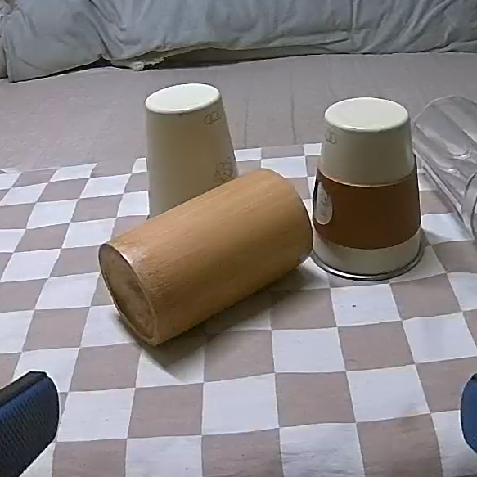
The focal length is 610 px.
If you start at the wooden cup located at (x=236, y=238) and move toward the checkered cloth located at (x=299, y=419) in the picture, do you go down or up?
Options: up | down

down

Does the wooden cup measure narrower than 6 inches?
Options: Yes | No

Yes

